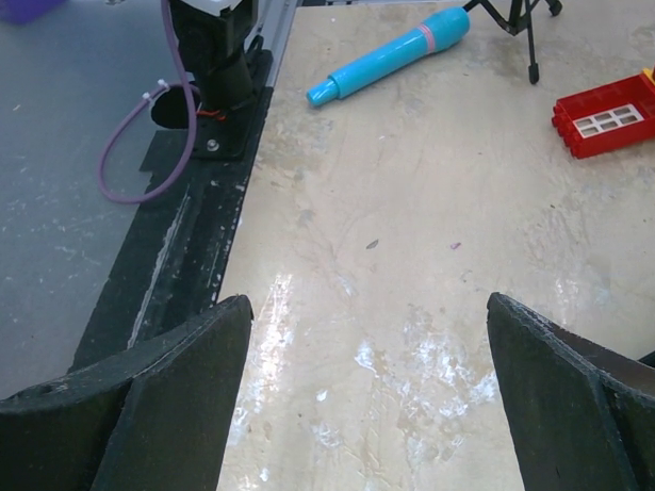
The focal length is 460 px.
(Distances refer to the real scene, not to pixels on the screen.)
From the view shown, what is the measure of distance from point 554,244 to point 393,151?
7.78 inches

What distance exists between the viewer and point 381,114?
0.548 metres

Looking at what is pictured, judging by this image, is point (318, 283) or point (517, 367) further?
point (318, 283)

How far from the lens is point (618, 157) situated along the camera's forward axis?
46.0 centimetres

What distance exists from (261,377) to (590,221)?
33.7cm

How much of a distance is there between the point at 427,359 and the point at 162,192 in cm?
33.3

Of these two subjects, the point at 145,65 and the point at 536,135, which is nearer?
the point at 536,135

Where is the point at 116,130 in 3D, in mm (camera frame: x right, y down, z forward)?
(-254, -139, 585)

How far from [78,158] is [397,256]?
398 millimetres

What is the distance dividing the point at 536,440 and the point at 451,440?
0.260 metres

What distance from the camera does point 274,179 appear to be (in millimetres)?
513

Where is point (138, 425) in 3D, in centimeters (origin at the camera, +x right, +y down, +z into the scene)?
(-3.1, 3.0, 7.8)

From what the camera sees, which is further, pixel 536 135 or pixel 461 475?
pixel 536 135

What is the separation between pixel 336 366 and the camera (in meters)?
0.385

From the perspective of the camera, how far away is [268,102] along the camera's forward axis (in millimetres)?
588

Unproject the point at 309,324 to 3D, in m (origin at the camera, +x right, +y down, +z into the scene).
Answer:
(-0.015, 0.069, 0.410)

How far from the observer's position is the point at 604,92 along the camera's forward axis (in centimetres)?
47.6

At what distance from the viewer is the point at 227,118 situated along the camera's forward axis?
55.9 cm

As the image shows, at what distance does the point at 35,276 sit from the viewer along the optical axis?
18.77 inches

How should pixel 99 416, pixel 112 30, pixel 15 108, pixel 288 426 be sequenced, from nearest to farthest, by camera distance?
pixel 99 416, pixel 288 426, pixel 15 108, pixel 112 30

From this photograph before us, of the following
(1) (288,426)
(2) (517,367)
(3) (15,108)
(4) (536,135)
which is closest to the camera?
(2) (517,367)

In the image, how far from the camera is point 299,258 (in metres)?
0.451

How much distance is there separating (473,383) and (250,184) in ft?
1.010
